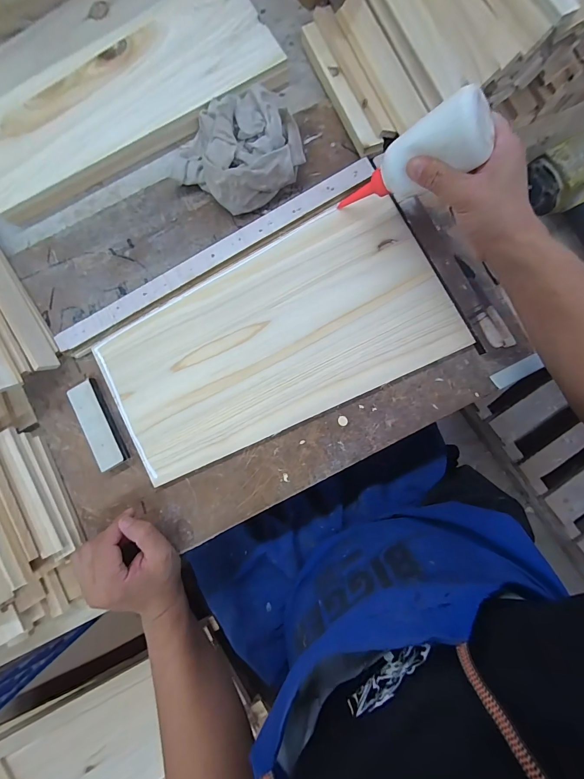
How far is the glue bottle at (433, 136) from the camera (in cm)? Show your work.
Edge pixels: (338, 209), (487, 101)
Real size ≈ 19.5 cm
Size in pixels = sqrt((487 - 338)^2 + (209 - 101)^2) = 184 px
Focal length ≈ 330 px
Distance from the camera = focal length * real size / size in pixels = 330 * 19.5 / 184 = 35.0 cm
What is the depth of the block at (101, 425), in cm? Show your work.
Edge pixels: (77, 384), (116, 467)
Real size ≈ 11.3 cm
Size in pixels = sqrt((116 - 77)^2 + (467 - 384)^2) = 92 px
Distance from the camera = focal length * real size / size in pixels = 330 * 11.3 / 92 = 40.5 cm
